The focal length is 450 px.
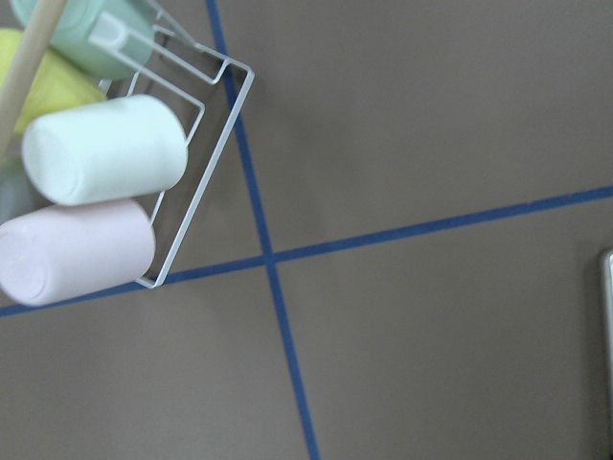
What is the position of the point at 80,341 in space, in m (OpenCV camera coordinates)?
(-0.227, 0.110, 0.448)

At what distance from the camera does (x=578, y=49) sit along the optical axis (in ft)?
1.223

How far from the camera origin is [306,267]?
0.412 meters

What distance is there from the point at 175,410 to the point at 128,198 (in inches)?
8.82

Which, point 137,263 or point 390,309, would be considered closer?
point 137,263

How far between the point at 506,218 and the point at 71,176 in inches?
13.28

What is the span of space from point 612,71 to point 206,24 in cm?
35.8

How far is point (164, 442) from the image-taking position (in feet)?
1.438

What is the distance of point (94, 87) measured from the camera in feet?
1.014

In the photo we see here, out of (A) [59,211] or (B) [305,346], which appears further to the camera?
(B) [305,346]

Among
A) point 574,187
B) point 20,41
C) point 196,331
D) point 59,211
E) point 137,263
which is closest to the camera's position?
point 20,41

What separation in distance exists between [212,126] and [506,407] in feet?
1.203

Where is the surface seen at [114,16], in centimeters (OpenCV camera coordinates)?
(-12.6, -14.1, 29.0)

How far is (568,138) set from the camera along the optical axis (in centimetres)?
37.6

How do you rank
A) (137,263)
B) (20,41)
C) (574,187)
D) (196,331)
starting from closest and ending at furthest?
(20,41), (137,263), (574,187), (196,331)

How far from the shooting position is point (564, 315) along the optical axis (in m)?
0.381

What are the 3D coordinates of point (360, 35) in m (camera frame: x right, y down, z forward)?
(0.048, -0.176, 0.398)

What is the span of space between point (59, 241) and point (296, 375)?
0.783 feet

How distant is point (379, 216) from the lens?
1.315 ft

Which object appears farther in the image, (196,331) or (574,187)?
(196,331)

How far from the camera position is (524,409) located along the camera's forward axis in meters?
0.388

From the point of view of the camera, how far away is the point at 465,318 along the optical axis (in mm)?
393

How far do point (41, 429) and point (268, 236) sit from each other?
0.314m
